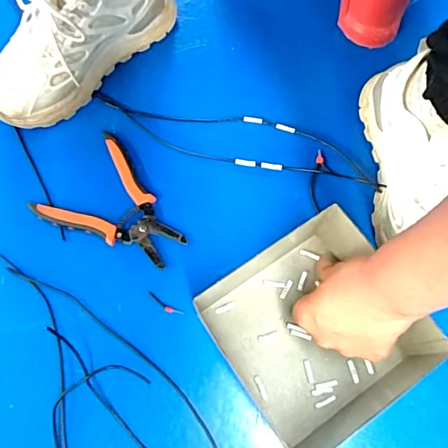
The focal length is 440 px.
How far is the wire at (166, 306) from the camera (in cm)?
44.9
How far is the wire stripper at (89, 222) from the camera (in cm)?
47.3
